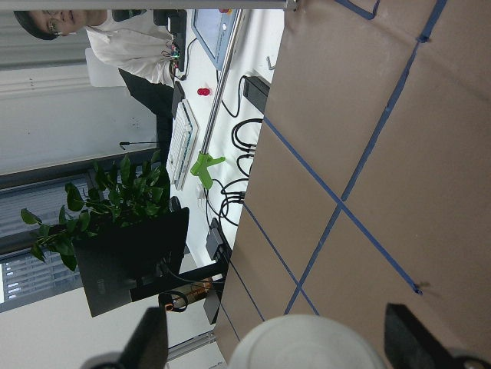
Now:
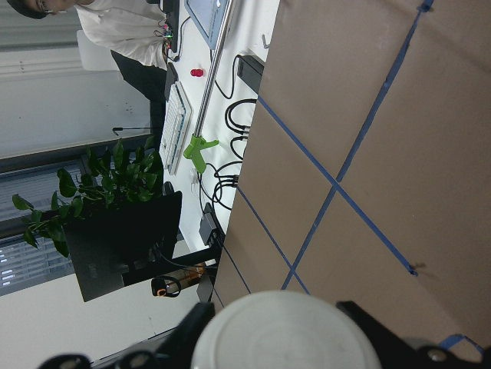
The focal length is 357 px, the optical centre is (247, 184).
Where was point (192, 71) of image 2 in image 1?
[199, 90]
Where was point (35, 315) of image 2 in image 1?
[42, 330]
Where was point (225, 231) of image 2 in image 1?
[231, 247]
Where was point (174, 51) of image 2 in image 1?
[181, 70]
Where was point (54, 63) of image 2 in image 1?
[62, 80]
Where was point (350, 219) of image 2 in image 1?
[355, 238]
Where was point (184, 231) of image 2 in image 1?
[191, 245]
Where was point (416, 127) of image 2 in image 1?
[418, 150]
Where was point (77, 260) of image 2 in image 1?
[86, 275]
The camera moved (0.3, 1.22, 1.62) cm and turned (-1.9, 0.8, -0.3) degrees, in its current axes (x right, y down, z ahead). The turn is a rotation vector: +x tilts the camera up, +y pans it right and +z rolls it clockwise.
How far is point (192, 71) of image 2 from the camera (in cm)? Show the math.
In image 1: (199, 90)
Lens distortion: small
Corrected for the turn = (199, 90) rotated by (1.9, -0.8, 0.3) degrees = (194, 77)
Parallax in y = 77 − 71 = 6 px, too small to triangulate
Depth ≈ 101.8 cm
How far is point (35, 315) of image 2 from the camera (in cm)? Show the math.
In image 1: (42, 330)
Lens distortion: small
Corrected for the turn = (42, 330) rotated by (1.9, -0.8, 0.3) degrees = (37, 316)
Parallax in x = 37 − 35 = 2 px, too small to triangulate
Depth ≈ 218.9 cm
